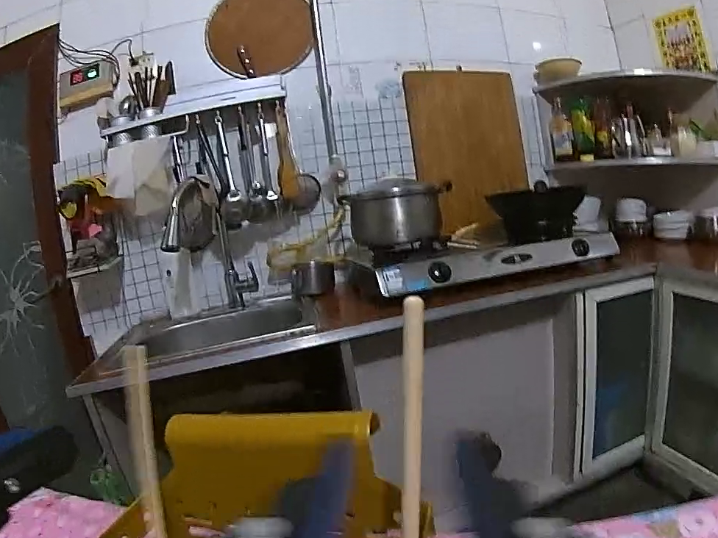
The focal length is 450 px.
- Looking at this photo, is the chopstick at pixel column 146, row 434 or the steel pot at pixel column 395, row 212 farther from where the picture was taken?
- The steel pot.
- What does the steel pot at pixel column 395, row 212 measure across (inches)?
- The steel pot at pixel column 395, row 212: about 9.2 inches.
